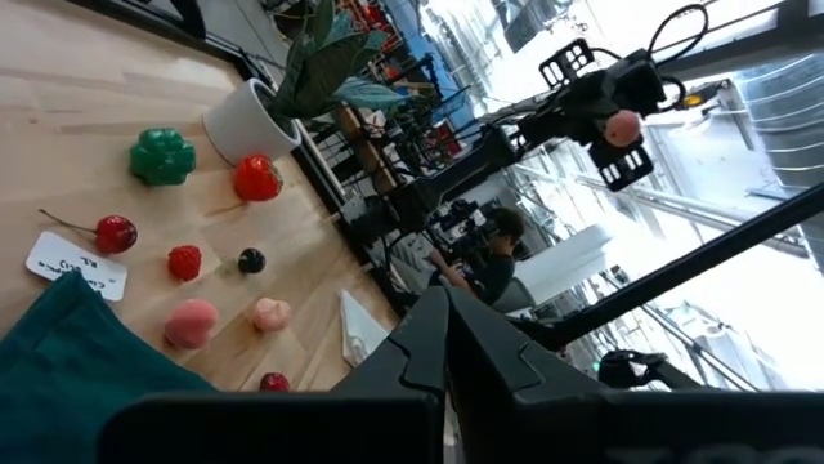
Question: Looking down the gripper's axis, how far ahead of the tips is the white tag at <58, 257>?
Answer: About 12.4 cm.

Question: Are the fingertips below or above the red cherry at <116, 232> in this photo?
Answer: Below.

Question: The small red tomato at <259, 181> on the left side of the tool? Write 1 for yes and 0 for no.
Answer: 1

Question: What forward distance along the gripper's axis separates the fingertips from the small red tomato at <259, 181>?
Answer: About 36.9 cm.

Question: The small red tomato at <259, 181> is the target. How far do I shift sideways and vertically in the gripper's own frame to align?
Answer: Left by 18.8 cm, down by 4.7 cm.

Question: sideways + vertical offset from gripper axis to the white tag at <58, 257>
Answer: Left by 21.8 cm, down by 3.8 cm.

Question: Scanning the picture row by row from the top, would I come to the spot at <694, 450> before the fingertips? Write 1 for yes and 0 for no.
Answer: 0.

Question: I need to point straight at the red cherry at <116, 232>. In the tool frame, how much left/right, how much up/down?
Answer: Left by 20.5 cm, down by 3.4 cm.

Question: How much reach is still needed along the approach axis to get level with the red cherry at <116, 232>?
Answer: About 15.7 cm.

